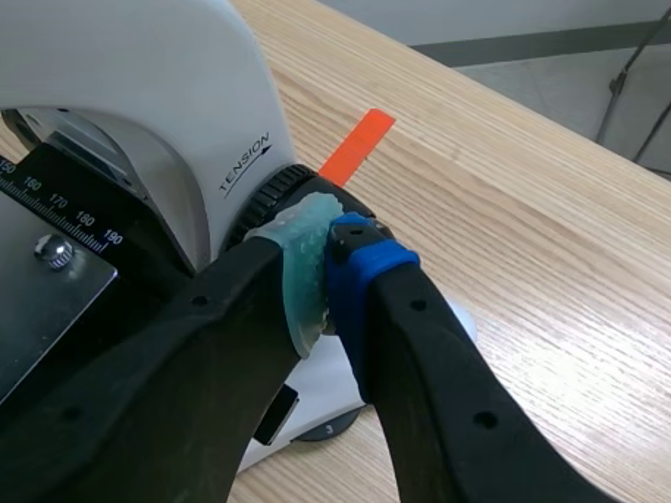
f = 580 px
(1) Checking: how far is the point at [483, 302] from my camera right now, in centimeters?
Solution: 34.7
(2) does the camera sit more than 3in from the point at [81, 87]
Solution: Yes.
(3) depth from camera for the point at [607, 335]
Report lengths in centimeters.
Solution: 33.6
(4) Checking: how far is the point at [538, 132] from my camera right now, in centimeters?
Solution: 39.8
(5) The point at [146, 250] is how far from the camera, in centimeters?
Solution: 16.4
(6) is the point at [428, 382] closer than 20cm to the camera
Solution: Yes.
